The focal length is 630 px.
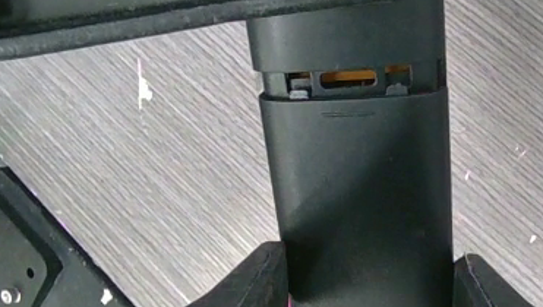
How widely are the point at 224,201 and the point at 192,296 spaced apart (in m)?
0.06

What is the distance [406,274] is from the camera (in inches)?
5.13

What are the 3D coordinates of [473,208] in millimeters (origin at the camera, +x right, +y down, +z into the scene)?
(78, 21, 236)

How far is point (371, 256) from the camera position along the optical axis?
0.431 feet

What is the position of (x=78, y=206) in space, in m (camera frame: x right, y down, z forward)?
(-0.102, 0.030, 0.363)

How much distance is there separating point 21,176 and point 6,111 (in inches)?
1.45

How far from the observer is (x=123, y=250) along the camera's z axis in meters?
0.35

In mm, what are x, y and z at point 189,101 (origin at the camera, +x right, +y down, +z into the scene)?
(-37, -24, 311)

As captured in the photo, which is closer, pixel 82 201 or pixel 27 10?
pixel 27 10

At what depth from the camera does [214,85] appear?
0.30m

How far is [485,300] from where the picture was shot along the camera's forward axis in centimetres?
10.1

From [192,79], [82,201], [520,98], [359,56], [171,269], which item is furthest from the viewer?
[82,201]

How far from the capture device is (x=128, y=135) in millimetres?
336

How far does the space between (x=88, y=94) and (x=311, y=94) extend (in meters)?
0.24

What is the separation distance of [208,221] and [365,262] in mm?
187

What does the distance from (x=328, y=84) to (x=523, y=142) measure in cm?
12.8

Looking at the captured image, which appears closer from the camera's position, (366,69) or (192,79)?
(366,69)

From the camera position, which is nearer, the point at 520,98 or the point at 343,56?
the point at 343,56

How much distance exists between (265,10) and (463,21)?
139 millimetres

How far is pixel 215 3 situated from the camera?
11.7 centimetres

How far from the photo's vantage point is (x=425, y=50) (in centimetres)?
11.7

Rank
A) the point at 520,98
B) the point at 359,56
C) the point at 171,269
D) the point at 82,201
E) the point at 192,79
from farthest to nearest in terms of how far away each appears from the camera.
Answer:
1. the point at 82,201
2. the point at 171,269
3. the point at 192,79
4. the point at 520,98
5. the point at 359,56

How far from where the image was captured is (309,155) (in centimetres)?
12.8
